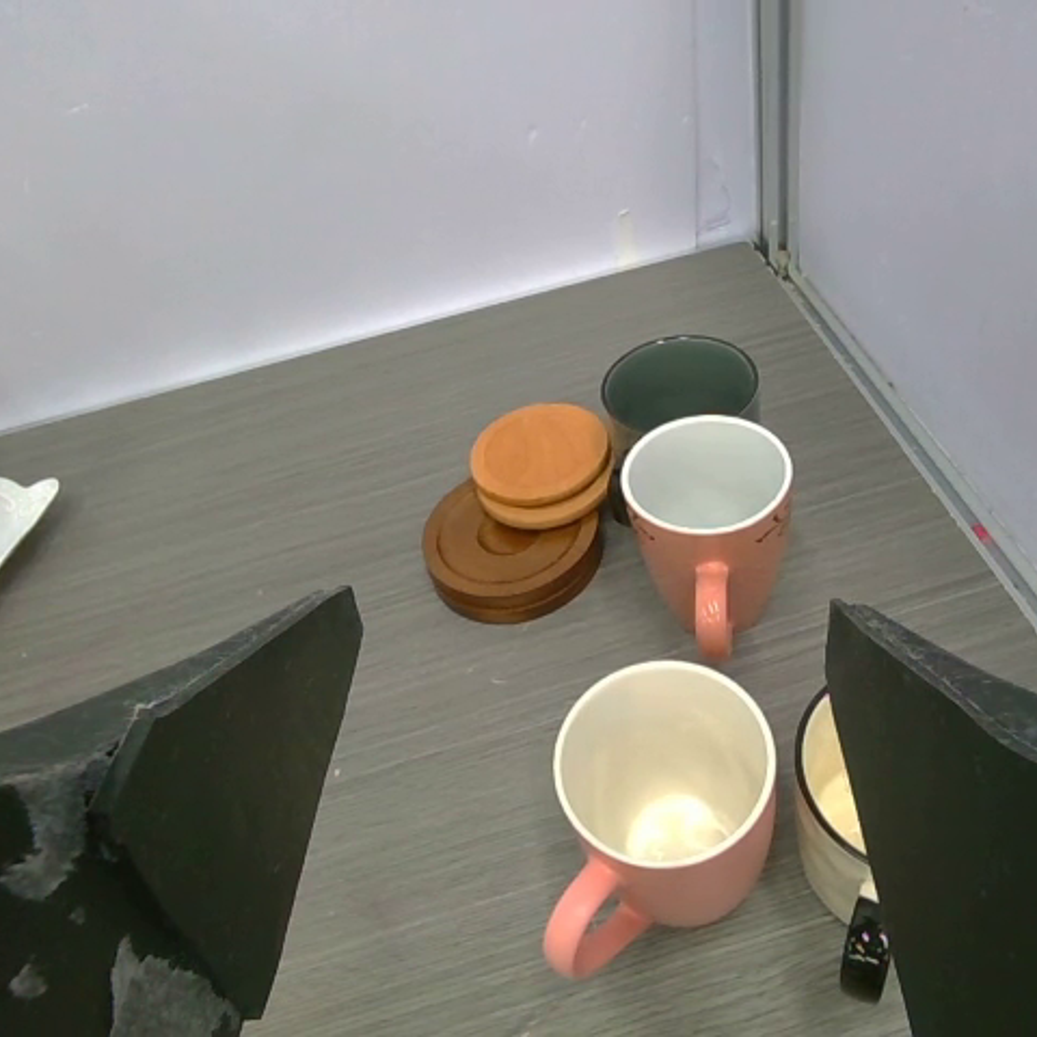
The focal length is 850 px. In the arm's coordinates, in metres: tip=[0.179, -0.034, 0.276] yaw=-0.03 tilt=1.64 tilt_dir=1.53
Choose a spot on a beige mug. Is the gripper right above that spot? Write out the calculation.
Beige mug: pixel (837, 865)
Where the gripper would land: (711, 1019)
Gap right in the image: about 0.055 m
Gap up in the image: about 0.037 m
Image right, in the arm's axes = (cos(yaw), sin(yaw)) = (cos(-0.03), sin(-0.03)) = (1.000, -0.030)
Image up, in the arm's axes = (-sin(yaw), cos(yaw)) = (0.030, 1.000)
Move = gap right * image right + gap up * image up = 0.055 * (1.000, -0.030) + 0.037 * (0.030, 1.000) = (0.056, 0.035) m
New position = tip + move = (0.179, -0.034) + (0.056, 0.035) = (0.235, 0.001) m
Length of the move = sqrt(0.056^2 + 0.035^2) = 0.066 m
Lined up (within 0.02 m)? 0.066 >= 0.02, so no
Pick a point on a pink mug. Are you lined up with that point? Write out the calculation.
Pink mug: pixel (664, 750)
Where the gripper would land: (711, 1019)
Gap right in the image: about -0.008 m
Gap up in the image: about 0.090 m
Image right, in the arm's axes = (cos(yaw), sin(yaw)) = (cos(-0.03), sin(-0.03)) = (1.000, -0.030)
Image up, in the arm's axes = (-sin(yaw), cos(yaw)) = (0.030, 1.000)
Move = gap right * image right + gap up * image up = -0.008 * (1.000, -0.030) + 0.090 * (0.030, 1.000) = (-0.005, 0.090) m
New position = tip + move = (0.179, -0.034) + (-0.005, 0.090) = (0.174, 0.056) m
Length of the move = sqrt((-0.005)^2 + 0.090^2) = 0.090 m
Lined up (within 0.02 m)? 0.090 >= 0.02, so no
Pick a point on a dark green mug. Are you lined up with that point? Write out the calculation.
Dark green mug: pixel (681, 376)
Where the gripper would land: (711, 1019)
Gap right in the image: about 0.015 m, after correcting for the viewing angle (in raw pixels, the point is left of the landing spot)
Gap up in the image: about 0.327 m
Image right, in the arm's axes = (cos(yaw), sin(yaw)) = (cos(-0.03), sin(-0.03)) = (1.000, -0.030)
Image up, in the arm's axes = (-sin(yaw), cos(yaw)) = (0.030, 1.000)
Move = gap right * image right + gap up * image up = 0.015 * (1.000, -0.030) + 0.327 * (0.030, 1.000) = (0.025, 0.327) m
New position = tip + move = (0.179, -0.034) + (0.025, 0.327) = (0.204, 0.293) m
Length of the move = sqrt(0.025^2 + 0.327^2) = 0.328 m
Lined up (within 0.02 m)? 0.328 >= 0.02, so no
